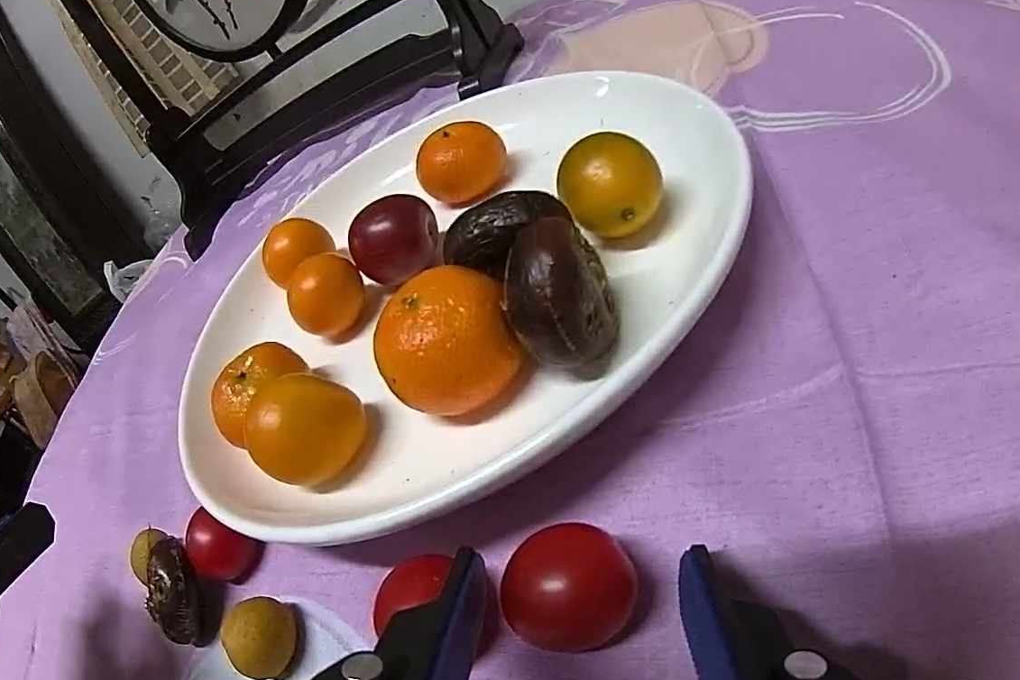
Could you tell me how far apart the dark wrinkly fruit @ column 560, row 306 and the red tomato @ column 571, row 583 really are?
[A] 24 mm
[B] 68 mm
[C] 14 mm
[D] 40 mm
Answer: [B]
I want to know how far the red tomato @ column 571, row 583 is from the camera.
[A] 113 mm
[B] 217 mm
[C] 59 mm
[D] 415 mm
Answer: [A]
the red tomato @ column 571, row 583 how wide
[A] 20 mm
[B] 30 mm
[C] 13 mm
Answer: [B]
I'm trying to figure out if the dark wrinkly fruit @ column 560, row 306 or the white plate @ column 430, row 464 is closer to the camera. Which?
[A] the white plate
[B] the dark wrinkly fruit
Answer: [B]
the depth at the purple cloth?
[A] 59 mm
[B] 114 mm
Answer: [B]
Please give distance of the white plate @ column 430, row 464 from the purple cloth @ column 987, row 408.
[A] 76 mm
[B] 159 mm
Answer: [B]
